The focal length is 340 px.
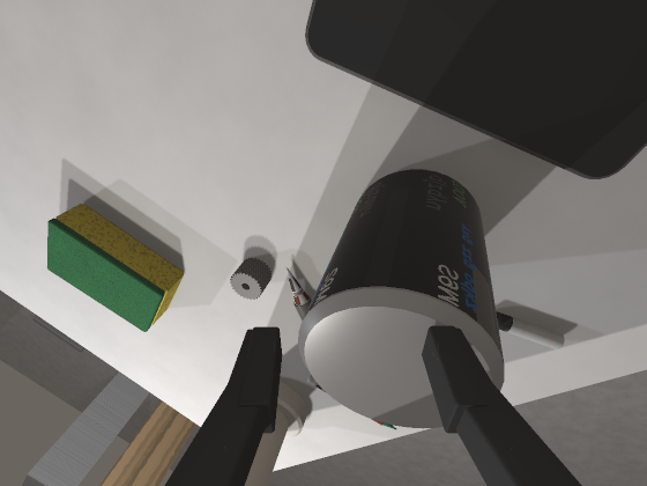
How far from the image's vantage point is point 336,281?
0.122m

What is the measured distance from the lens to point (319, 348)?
12.6cm

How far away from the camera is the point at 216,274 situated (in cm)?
28.8

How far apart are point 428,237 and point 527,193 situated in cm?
8.8

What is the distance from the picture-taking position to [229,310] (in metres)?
0.310

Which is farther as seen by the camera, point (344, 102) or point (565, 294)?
point (565, 294)

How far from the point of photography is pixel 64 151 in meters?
0.261

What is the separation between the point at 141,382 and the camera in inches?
17.83

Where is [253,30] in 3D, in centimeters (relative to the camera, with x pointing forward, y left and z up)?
(17.8, 3.6, 10.8)

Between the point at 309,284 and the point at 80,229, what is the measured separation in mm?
190

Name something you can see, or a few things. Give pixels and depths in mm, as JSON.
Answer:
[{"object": "gear", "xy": [251, 278], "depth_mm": 248}, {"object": "can", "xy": [401, 294], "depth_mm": 106}, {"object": "battery", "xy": [529, 331], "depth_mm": 217}, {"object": "phone", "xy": [518, 57], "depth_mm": 147}, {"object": "sponge", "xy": [111, 266], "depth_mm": 268}]

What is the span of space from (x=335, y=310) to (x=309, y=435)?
1.150ft

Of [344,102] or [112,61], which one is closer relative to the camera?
[344,102]

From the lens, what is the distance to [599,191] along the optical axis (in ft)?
0.567

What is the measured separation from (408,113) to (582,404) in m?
1.809

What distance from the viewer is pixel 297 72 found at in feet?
0.598

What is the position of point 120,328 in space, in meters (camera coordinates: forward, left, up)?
(0.387, 0.237, -0.099)
